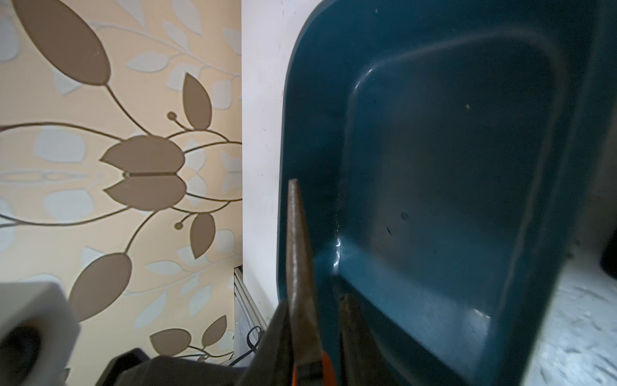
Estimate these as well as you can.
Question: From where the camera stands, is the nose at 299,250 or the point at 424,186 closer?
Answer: the nose at 299,250

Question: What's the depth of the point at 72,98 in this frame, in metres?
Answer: 0.385 m

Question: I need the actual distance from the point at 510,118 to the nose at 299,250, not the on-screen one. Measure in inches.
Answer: 4.9 in

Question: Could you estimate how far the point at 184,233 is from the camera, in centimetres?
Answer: 53.1 cm

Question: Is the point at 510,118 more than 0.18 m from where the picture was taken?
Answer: no

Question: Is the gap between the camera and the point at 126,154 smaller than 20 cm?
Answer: no

